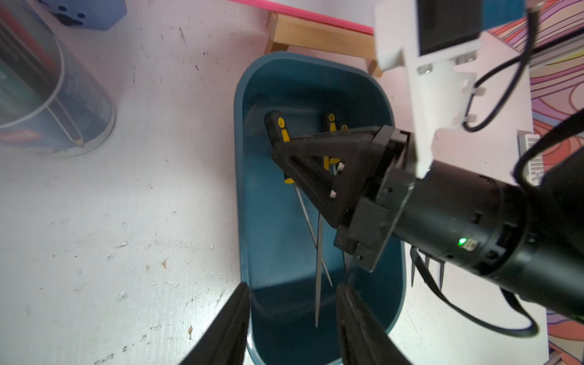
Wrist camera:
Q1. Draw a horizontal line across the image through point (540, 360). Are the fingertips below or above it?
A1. above

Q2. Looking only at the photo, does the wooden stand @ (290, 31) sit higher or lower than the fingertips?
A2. higher

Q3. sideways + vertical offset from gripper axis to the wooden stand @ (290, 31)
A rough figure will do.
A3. left by 1 mm; up by 116 mm

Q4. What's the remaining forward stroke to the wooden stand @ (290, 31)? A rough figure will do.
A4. 154 mm

